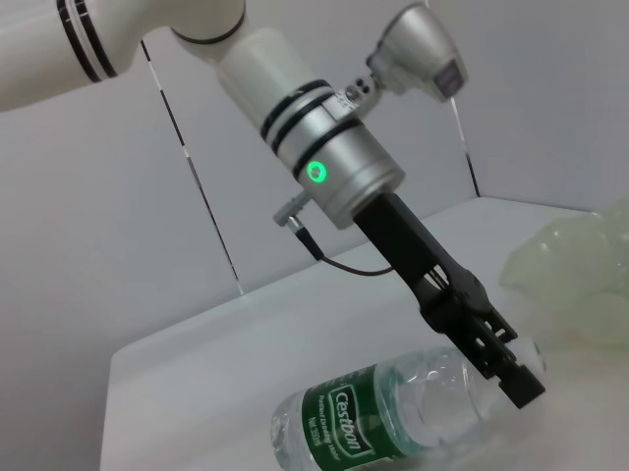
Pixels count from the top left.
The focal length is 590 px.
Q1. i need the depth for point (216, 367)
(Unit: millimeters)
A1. about 651mm

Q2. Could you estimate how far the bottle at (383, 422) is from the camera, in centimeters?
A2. about 36.3cm

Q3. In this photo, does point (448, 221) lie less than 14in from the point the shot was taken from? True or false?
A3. false

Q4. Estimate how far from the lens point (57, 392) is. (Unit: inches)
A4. about 32.8in

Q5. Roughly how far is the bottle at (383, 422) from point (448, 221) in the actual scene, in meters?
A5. about 0.557m

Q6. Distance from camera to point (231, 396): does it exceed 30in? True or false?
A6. false

